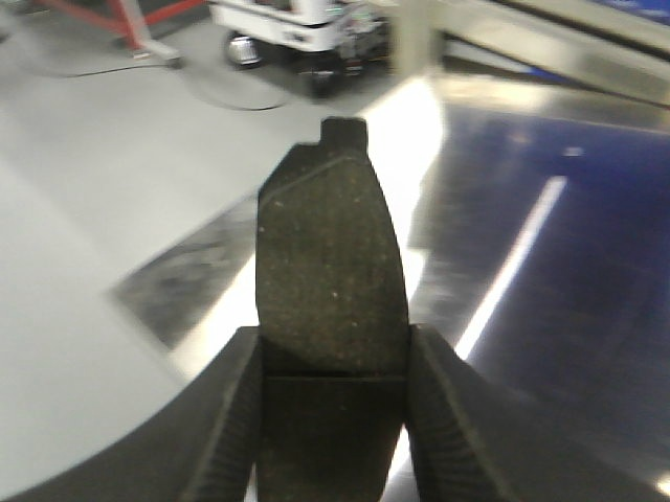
Operator: From the viewpoint of this shot, is point (152, 202) under 10 feet away?
Robot: Yes.
Operator: From the viewpoint of this shot, is point (437, 29) under 3.5 feet away?
Robot: Yes.
Operator: From the viewpoint of this shot, is point (69, 58) under 4.6 feet away?
Robot: No.
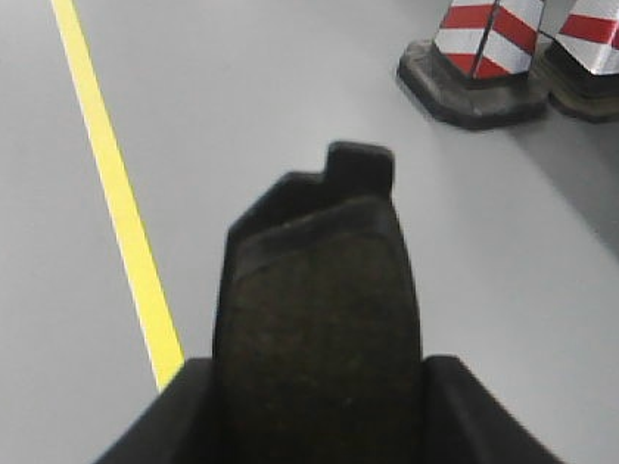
Operator: From the viewpoint of this shot, is point (565, 376) under 6 feet away?
Robot: Yes.
Operator: From the viewpoint of this shot, is point (515, 65) under 2.8 feet away?
Robot: No.
Operator: From the viewpoint of this shot, is point (59, 411) under 3 feet away?
Robot: No.
